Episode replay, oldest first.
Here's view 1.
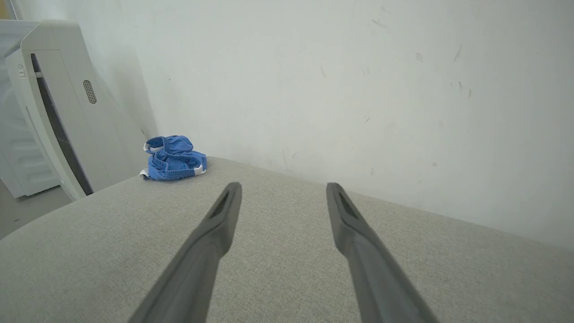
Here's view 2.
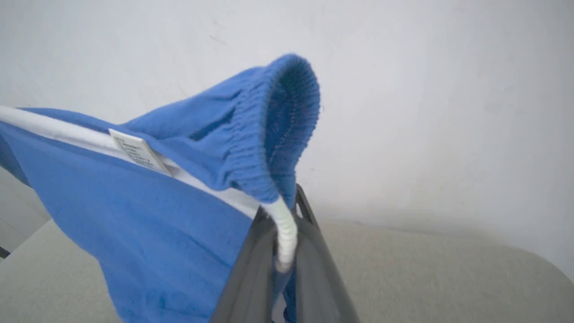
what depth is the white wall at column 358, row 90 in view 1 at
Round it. 50 centimetres
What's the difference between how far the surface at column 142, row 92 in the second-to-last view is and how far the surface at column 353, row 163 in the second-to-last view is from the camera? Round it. 43 centimetres
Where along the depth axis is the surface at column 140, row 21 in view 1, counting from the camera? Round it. 83 centimetres
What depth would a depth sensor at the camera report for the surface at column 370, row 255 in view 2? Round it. 38 centimetres
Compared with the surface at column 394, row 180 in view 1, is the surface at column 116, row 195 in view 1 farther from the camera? no
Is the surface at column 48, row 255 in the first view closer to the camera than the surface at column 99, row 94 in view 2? yes
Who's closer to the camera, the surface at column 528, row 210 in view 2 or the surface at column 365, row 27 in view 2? the surface at column 365, row 27 in view 2
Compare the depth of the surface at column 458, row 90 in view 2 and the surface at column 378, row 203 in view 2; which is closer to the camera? the surface at column 458, row 90 in view 2
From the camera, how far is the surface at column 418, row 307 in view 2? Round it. 31 centimetres
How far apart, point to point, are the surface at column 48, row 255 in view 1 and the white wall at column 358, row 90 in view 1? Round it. 63 centimetres
